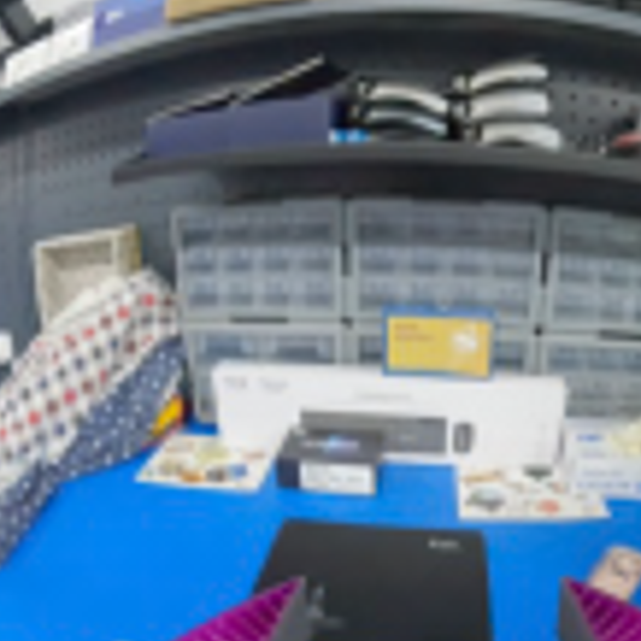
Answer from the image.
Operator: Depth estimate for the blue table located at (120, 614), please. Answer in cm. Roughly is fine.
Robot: 48
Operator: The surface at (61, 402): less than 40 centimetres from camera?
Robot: nope
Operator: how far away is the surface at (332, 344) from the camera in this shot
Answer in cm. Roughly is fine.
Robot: 81
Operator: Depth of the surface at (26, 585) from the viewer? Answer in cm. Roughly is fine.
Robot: 52
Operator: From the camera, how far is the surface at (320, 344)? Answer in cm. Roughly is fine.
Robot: 82
